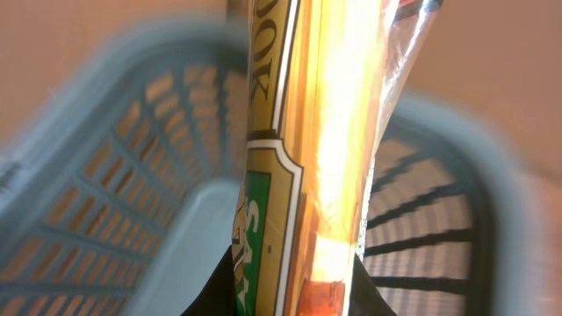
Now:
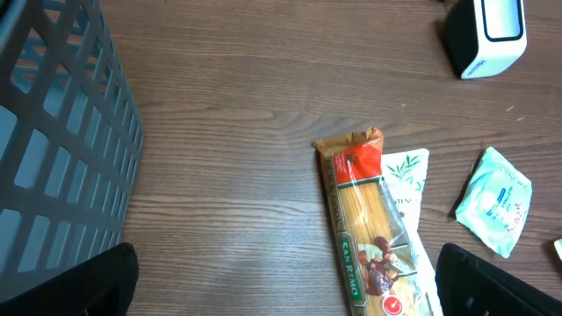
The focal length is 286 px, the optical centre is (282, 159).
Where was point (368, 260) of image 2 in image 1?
out of view
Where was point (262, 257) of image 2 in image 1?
out of view
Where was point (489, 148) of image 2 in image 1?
out of view
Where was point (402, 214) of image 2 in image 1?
out of view
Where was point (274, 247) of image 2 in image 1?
out of view
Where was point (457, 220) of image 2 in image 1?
out of view
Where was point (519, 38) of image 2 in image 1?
out of view
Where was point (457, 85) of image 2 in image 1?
out of view
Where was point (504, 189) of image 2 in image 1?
out of view
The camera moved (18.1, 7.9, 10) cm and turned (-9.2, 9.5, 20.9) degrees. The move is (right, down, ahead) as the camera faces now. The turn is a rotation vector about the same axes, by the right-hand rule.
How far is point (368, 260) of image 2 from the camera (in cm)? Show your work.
Same point in image 1: out of view, so can't triangulate
Depth by eye ~ 30.5 cm
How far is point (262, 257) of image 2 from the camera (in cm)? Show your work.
Same point in image 1: out of view, so can't triangulate
Depth by eye ~ 33.3 cm
